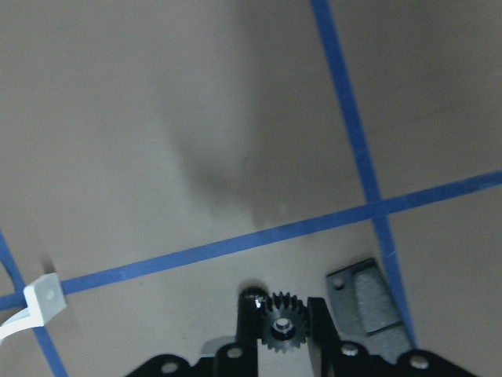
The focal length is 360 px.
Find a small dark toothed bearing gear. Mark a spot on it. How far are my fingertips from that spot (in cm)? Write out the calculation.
Where the fingertips would meet: pixel (281, 320), depth ≈ 16.0 cm
Small dark toothed bearing gear: pixel (285, 331), depth ≈ 14.2 cm
Ahead = object depth − fingertip depth = 14.2 − 16.0 = -1.8 cm
Right of the fingertips ≈ 0.0 cm
Down from the fingertips ≈ -0.2 cm
Straight-line distance = √(ahead² + right² + down²) = √((-1.8)² + 0.0² + (-0.2)²) = 1.8 cm
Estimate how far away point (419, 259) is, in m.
0.238
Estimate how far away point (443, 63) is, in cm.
21.2
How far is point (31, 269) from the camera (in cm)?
24.1
